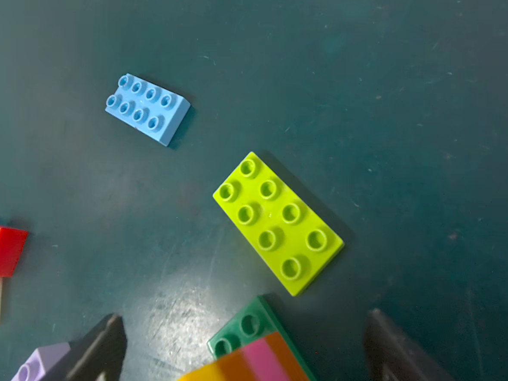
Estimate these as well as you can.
If a detector's box for the lilac brick near column 43, row 359 landed squarely on the blue brick near column 143, row 105, is the box displaced to the right or left of where it belongs? right
Scanning this photo from bottom to top, which of the blue brick near column 143, row 105 or the lilac brick near column 43, row 359 do you reach last? the blue brick
With zero at the image's left edge, would a horizontal ruler reading at the lilac brick near column 43, row 359 exceed one at the blue brick near column 143, row 105? no
